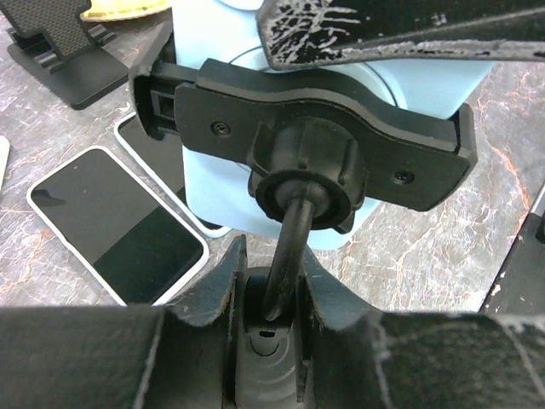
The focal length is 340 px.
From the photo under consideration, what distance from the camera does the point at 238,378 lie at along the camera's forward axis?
106 millimetres

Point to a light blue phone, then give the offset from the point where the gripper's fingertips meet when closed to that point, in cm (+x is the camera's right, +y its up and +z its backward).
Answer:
(426,95), offset (3.8, 4.5, 6.9)

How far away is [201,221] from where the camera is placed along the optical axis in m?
0.275

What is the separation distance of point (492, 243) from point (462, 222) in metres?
0.031

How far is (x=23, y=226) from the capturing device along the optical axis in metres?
0.268

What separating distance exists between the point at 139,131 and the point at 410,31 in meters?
0.291

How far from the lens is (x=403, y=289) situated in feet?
0.907

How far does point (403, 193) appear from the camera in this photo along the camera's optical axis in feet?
0.303

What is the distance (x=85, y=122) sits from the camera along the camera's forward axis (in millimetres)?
320

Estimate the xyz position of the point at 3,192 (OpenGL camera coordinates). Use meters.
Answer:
(-0.231, 0.012, -0.279)

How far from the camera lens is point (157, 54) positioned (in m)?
0.084

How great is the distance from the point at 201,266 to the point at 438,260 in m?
0.203

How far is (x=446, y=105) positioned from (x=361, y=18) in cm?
3.3

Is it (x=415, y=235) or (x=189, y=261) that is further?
(x=415, y=235)

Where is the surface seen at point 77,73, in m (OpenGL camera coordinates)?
(-0.203, 0.134, -0.334)

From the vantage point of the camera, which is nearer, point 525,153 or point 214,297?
point 214,297

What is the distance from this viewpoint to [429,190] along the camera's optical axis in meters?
0.089

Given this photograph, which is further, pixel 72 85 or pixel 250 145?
pixel 72 85
